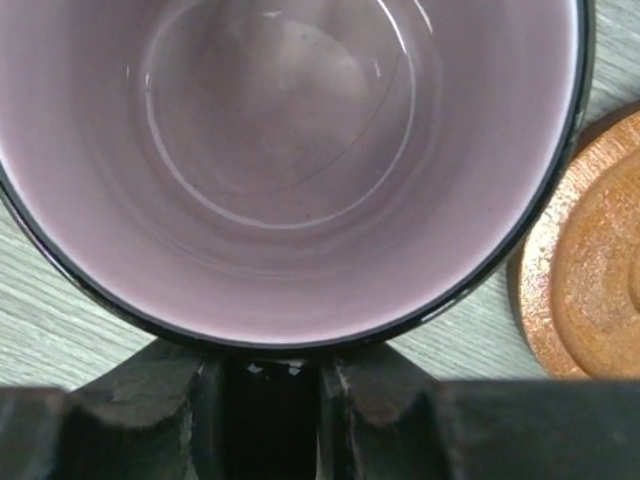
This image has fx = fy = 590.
Between the point at (497, 235) and the lilac cup at pixel (272, 101), the more distant from the lens is the lilac cup at pixel (272, 101).
Between the point at (415, 167) and the point at (382, 342), the more distant from the lens is the point at (415, 167).
Between the point at (204, 432) and the point at (424, 229), the more distant from the lens is the point at (424, 229).
